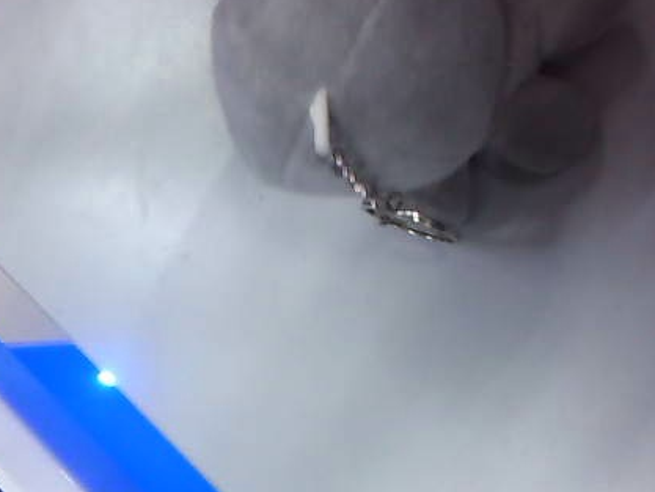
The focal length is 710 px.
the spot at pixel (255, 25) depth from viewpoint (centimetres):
15
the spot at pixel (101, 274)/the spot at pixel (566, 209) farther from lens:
spot at pixel (101, 274)
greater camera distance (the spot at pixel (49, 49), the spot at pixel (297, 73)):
spot at pixel (49, 49)
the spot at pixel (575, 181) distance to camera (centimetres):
17
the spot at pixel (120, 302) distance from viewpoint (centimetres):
24
